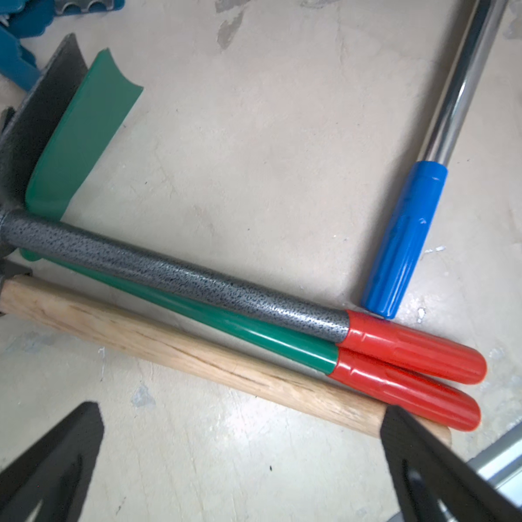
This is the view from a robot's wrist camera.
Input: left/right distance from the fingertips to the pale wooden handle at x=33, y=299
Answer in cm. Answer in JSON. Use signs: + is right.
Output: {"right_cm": -14.3}
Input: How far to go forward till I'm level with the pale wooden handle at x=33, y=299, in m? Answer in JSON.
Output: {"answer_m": 0.100}
